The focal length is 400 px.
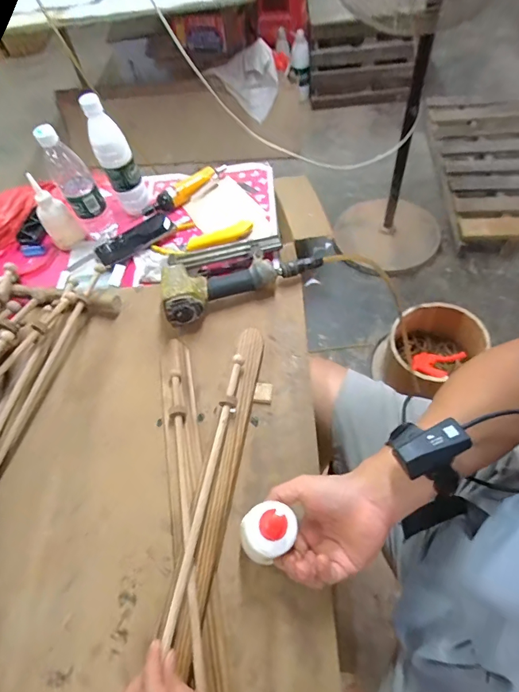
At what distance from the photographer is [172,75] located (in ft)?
5.45

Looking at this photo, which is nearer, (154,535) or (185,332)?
(154,535)

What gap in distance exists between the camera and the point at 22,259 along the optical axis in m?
0.80

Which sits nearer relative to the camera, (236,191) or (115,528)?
(115,528)

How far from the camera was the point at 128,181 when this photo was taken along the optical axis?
0.77 metres

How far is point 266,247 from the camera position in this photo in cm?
71.9

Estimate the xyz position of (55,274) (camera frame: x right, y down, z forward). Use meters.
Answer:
(-0.408, -0.143, 0.802)

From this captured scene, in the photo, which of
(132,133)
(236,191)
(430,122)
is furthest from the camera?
(132,133)

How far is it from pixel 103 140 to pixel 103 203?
0.11 metres

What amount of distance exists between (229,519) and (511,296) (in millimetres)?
1288

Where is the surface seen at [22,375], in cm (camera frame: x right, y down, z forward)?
(-37.2, 4.6, 62.7)

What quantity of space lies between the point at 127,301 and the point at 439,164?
1378mm

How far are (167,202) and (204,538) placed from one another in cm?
62.7

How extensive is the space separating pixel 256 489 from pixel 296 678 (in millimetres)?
199

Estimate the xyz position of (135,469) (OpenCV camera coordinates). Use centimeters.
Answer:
(-17.3, 17.2, 56.0)

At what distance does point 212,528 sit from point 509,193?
1.54 meters

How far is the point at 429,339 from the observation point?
100.8 centimetres

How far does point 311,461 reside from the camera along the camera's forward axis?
545 mm

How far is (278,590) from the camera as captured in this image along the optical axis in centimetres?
47.2

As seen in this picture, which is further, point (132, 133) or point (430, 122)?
point (132, 133)

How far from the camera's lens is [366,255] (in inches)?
55.68

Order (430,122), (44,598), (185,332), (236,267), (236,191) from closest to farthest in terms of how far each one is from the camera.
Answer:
(44,598)
(185,332)
(236,267)
(236,191)
(430,122)

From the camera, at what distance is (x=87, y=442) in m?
0.59
